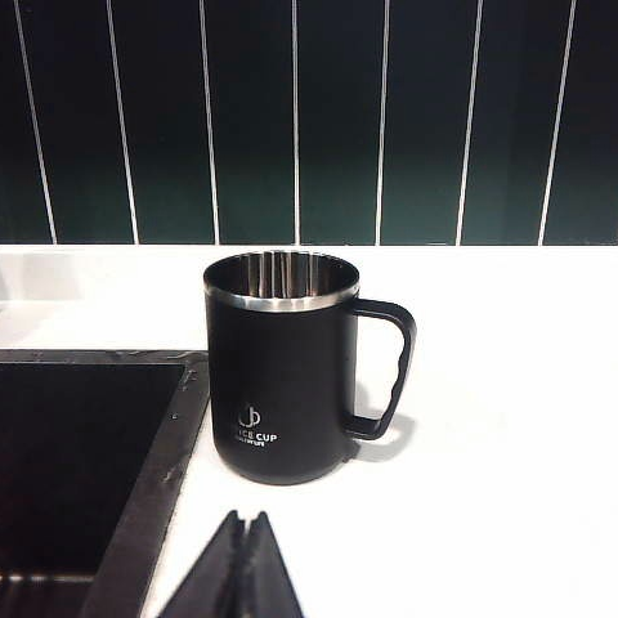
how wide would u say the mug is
10 centimetres
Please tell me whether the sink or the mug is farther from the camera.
The sink
